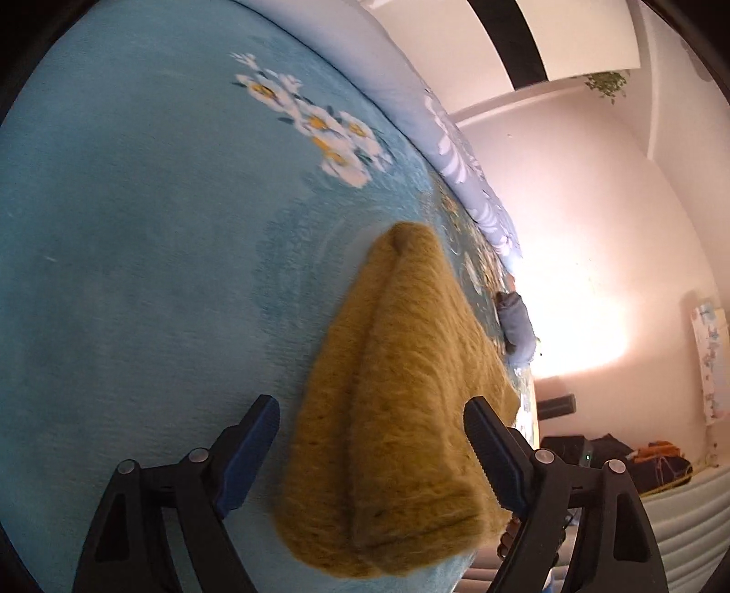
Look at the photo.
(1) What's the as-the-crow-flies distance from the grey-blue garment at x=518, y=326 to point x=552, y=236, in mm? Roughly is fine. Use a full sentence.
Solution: Point x=552, y=236 lies at a distance from the grey-blue garment at x=518, y=326 of about 2067 mm.
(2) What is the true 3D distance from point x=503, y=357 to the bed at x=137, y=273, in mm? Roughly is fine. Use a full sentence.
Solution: Measured point to point, point x=503, y=357 and the bed at x=137, y=273 are 630 mm apart.
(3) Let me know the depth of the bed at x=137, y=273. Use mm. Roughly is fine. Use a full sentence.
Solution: The bed at x=137, y=273 appears at a camera distance of 81 mm.
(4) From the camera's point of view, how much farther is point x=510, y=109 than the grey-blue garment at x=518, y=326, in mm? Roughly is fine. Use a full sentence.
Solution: Subtracting the depth of the grey-blue garment at x=518, y=326 from that of point x=510, y=109 gives 1846 mm.
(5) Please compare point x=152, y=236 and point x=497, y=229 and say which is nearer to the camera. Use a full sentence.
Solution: Looking at point x=152, y=236 and point x=497, y=229, the camera sits closer to point x=152, y=236.
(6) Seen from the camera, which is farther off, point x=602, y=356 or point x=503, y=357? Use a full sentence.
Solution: From the camera's viewpoint, the farther of point x=602, y=356 and point x=503, y=357 is point x=602, y=356.
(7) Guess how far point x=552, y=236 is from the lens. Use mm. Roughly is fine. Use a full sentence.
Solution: The camera sees point x=552, y=236 at a depth of 2038 mm.
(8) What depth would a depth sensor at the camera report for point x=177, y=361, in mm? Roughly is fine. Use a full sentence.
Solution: Relative to the camera, point x=177, y=361 sits at a depth of 90 mm.
